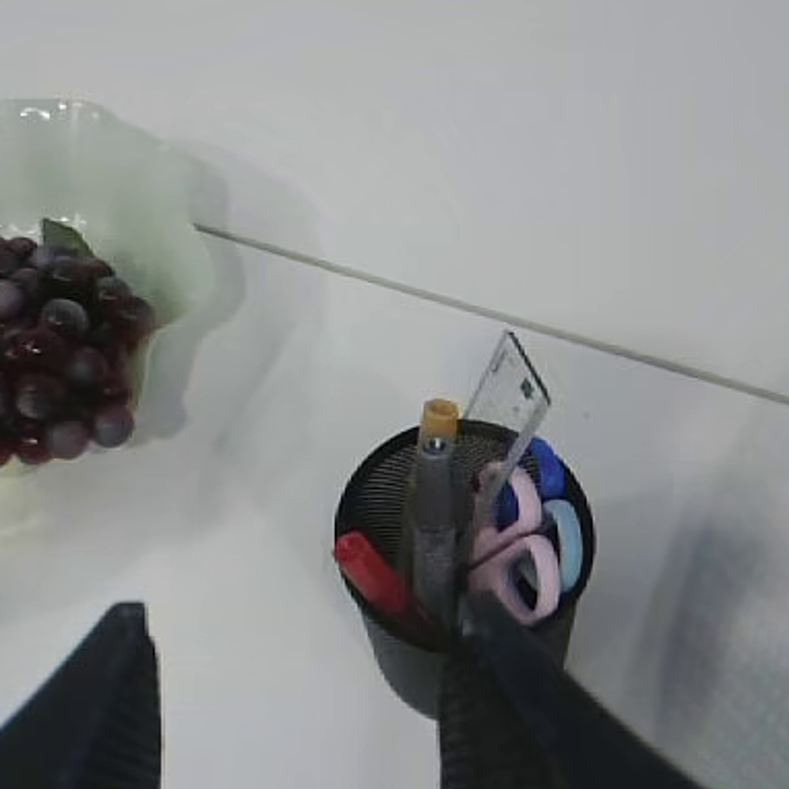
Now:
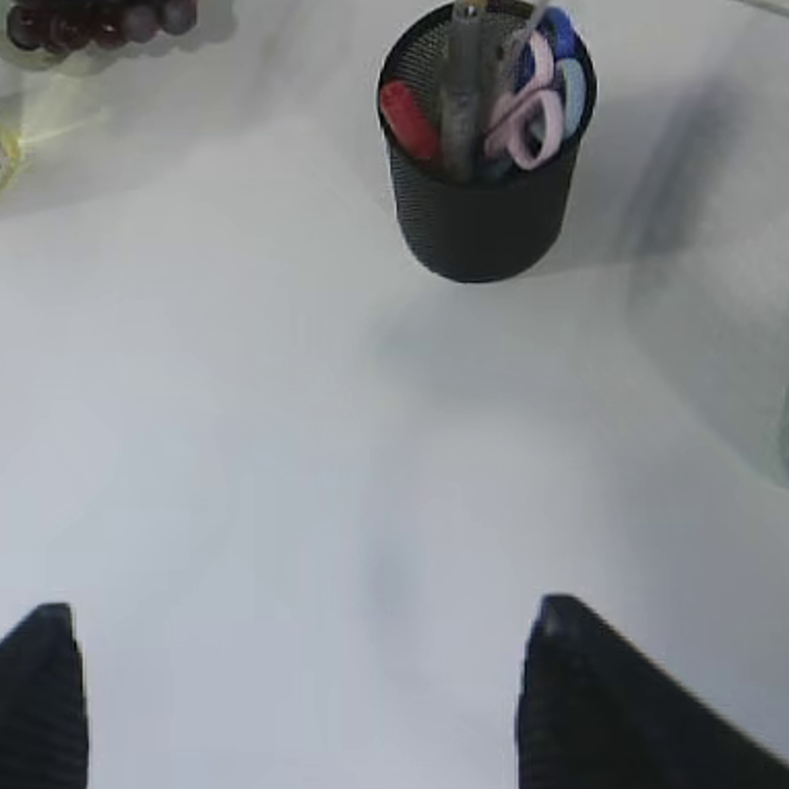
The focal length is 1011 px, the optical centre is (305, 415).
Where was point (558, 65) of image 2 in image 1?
[546, 506]
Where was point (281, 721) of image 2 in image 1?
out of view
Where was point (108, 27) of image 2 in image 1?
[32, 441]
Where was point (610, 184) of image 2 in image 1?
[618, 601]
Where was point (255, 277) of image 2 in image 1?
[202, 718]
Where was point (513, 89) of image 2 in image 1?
[495, 526]
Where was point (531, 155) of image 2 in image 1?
[527, 607]
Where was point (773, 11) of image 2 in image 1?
[776, 401]
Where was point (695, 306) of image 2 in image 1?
[742, 760]
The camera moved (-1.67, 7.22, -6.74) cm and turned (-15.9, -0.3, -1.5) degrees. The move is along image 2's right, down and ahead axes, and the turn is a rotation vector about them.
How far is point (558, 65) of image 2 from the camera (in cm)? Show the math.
Match in image 1: (546, 506)
Lens distortion: small
Corrected for the turn = (546, 506) rotated by (15.9, 0.3, 1.5) degrees = (556, 229)
Disparity in y = 229 - 65 = 164 px
Pixels from centre = 229 - 415 = -186 px
Depth = (focal length * move down - pixels from centre * move ahead) / disparity = (1011 * 7.22 - (-186) * (-6.74)) / 164 = (7299.42 - 1253.64) / 164 = 6045.78 / 164 = 36.9 cm
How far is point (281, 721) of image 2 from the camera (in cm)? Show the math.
Match in image 1: out of view, so can't triangulate
Depth ~ 44.4 cm
